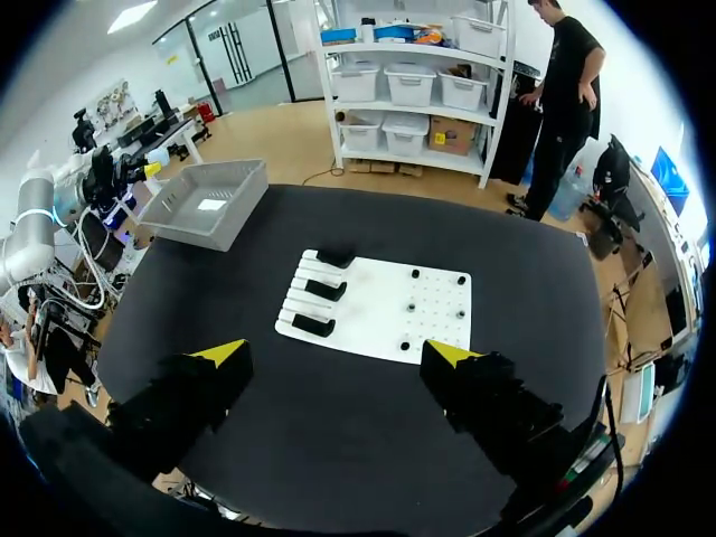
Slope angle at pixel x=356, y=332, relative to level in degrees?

1

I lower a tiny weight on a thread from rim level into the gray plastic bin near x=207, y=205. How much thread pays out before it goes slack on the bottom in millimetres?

78

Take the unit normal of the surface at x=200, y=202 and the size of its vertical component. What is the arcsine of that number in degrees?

87

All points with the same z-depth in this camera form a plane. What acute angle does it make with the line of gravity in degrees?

58

